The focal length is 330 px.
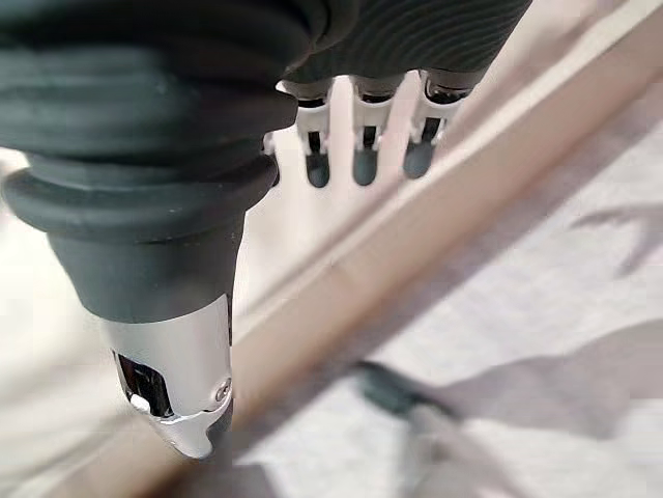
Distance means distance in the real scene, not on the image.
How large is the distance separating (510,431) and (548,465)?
65mm

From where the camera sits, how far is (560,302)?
22.12 inches

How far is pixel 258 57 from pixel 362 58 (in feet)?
0.143

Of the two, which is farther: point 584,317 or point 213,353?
point 584,317

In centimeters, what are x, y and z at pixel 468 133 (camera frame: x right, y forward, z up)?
(18.0, 38.3, 15.3)

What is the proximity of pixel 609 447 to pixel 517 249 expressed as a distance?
1.094 feet

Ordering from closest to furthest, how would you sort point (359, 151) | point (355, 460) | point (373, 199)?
point (359, 151), point (373, 199), point (355, 460)

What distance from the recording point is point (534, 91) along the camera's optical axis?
0.389 m

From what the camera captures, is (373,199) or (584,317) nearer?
(373,199)

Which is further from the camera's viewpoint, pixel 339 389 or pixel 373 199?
pixel 339 389

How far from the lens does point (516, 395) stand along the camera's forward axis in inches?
20.89

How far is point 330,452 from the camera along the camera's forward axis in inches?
21.88

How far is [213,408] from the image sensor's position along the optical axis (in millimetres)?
88

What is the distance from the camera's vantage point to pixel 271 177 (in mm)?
70

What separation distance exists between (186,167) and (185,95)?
0.011m

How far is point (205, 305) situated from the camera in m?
0.070

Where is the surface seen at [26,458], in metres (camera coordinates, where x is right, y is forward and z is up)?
(-0.310, 0.343, -0.208)

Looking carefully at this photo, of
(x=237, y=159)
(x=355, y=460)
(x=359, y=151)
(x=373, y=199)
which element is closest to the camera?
(x=237, y=159)

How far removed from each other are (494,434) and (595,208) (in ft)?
1.454

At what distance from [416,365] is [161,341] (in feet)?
1.877

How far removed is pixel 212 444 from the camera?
3.87 inches

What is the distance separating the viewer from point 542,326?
0.557 metres

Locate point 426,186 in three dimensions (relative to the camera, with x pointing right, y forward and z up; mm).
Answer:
(133, 390, 93)
